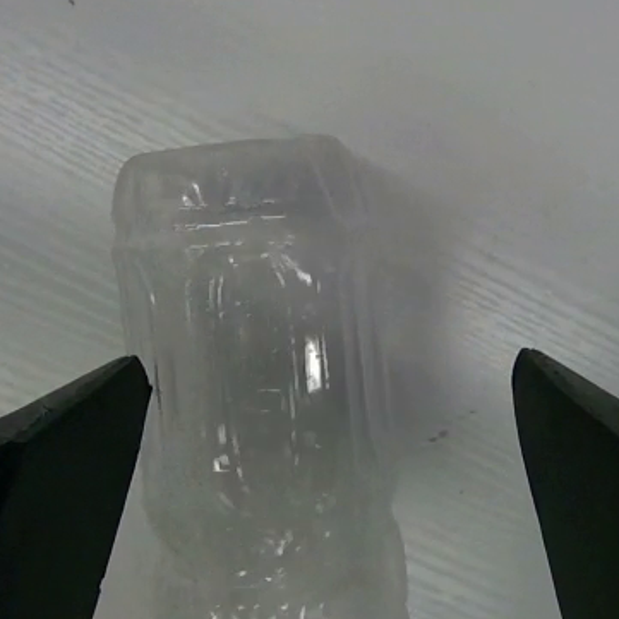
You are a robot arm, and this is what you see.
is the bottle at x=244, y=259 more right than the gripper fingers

No.

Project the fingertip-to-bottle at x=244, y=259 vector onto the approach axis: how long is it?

5.2 cm.

